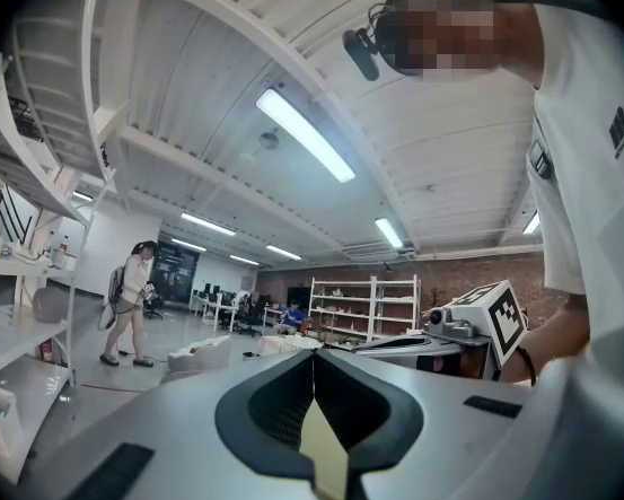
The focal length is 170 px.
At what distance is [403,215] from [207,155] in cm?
334.5

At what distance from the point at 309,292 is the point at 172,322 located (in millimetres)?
4287

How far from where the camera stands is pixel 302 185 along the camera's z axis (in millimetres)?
2799

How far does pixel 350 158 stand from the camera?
2.117 m

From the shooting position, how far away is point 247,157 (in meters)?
1.851

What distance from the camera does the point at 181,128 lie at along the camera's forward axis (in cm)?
170.5

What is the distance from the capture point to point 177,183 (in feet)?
9.306

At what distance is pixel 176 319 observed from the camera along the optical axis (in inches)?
165.06

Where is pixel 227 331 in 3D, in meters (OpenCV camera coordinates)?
(-2.541, 2.387, 4.442)

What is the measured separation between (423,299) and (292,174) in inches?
163.76

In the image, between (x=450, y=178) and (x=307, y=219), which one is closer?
(x=450, y=178)

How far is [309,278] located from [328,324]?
1.812 metres

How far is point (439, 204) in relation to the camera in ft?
8.411

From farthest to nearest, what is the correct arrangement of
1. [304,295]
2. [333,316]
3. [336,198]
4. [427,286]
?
[304,295] > [333,316] > [427,286] > [336,198]

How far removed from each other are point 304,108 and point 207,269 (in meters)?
5.203

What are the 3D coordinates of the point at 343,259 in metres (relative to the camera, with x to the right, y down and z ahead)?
(0.996, 0.281, 5.311)

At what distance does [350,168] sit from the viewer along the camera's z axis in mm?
1799

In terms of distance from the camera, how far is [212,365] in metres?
1.609

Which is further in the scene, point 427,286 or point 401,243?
point 427,286

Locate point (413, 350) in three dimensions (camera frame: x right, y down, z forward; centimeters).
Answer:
(9.5, 9.2, 12.8)

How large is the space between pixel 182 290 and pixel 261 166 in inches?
195.22

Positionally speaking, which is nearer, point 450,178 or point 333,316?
point 450,178

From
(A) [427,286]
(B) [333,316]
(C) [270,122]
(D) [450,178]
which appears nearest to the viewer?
(C) [270,122]
